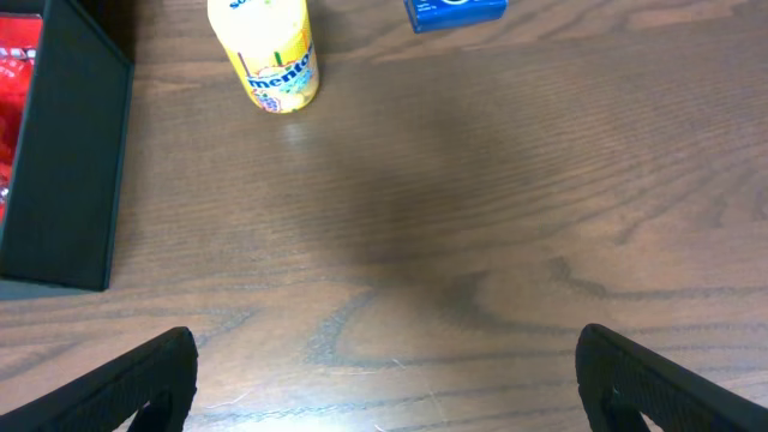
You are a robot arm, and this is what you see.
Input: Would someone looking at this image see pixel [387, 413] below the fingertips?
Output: Yes.
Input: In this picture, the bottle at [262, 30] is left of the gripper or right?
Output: Left, judging by the image.
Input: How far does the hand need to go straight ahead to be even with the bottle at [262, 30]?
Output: Roughly 6.7 inches ahead of the tips.
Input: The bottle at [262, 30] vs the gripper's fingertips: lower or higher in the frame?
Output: In the frame, the bottle at [262, 30] appears higher than the gripper's fingertips.
